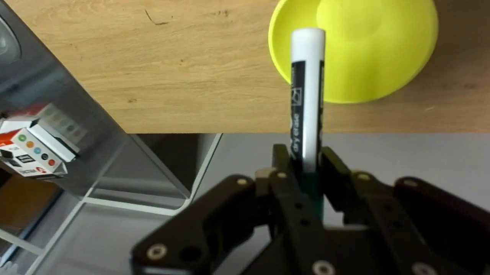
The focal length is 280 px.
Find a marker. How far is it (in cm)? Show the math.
Position in the image: (306, 99)
Endpoints: (305, 190), (308, 28)
Span in pixels = sqrt((308 - 305)^2 + (190 - 28)^2) = 162 px
True span: about 8.4 cm
Depth = focal length * true span / span in pixels = 280 * 8.4 / 162 = 14.5 cm
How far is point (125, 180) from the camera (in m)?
1.030
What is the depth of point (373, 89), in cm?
34.1
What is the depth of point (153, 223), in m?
1.019
